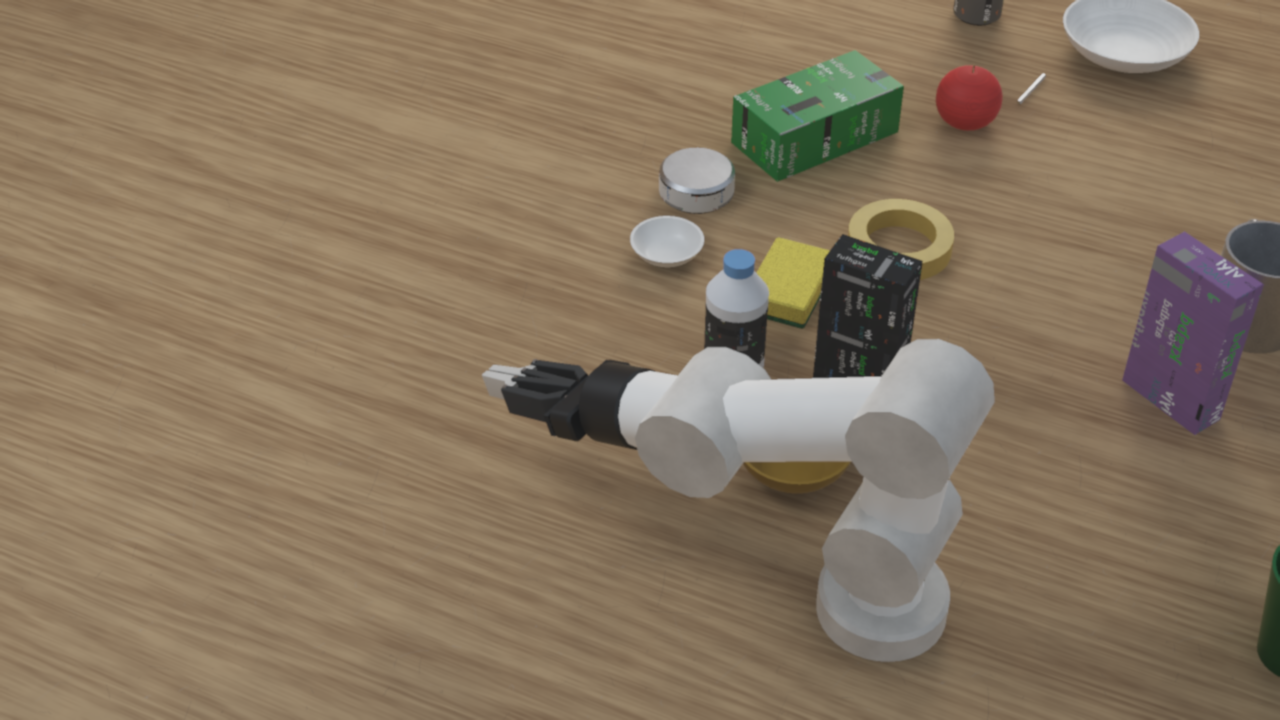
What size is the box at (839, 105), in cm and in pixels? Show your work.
Physical size ≈ 20.1 cm
Edge pixels: (736, 146), (898, 82)
Size in the image = √((898 - 736)² + (146 - 82)²) = 174 px
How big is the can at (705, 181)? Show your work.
Physical size ≈ 8.3 cm
Edge pixels: (659, 181), (734, 181)
Size in the image = 734 - 659 = 75 px
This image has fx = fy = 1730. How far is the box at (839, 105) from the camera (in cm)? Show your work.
Distance = focal length · physical size / size in the image = 1730 · 20.1 / 174 = 199.8 cm
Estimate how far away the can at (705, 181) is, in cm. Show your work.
Distance = focal length · physical size / size in the image = 1730 · 8.3 / 75 = 191.5 cm
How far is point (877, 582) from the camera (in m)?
1.428
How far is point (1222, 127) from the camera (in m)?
2.062
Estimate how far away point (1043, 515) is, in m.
1.609
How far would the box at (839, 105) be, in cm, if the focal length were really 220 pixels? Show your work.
Distance = focal length · physical size / size in the image = 220 · 20.1 / 174 = 25.4 cm
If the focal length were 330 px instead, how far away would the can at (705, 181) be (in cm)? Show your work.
Distance = focal length · physical size / size in the image = 330 · 8.3 / 75 = 36.5 cm
